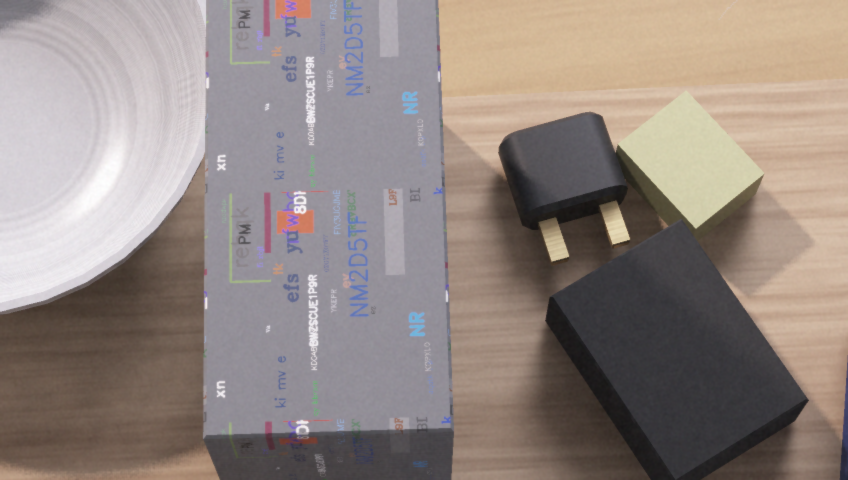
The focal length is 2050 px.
From where the picture was taken, the spot at pixel (339,400) is about 48.6 centimeters away.
Seen from the camera, the box seen at (674,357) lies at a depth of 67.4 centimeters.
The depth of the spot at pixel (759,414) is 66.7 centimeters.
Seen from the camera, the charger seen at (565,178) lies at a depth of 70.4 centimeters.
From the viewpoint of this photo, the spot at pixel (191,315) is 70.8 centimeters away.
The depth of the block seen at (688,167) minus the depth of the spot at pixel (403,143) comes out to 19.7 centimeters.
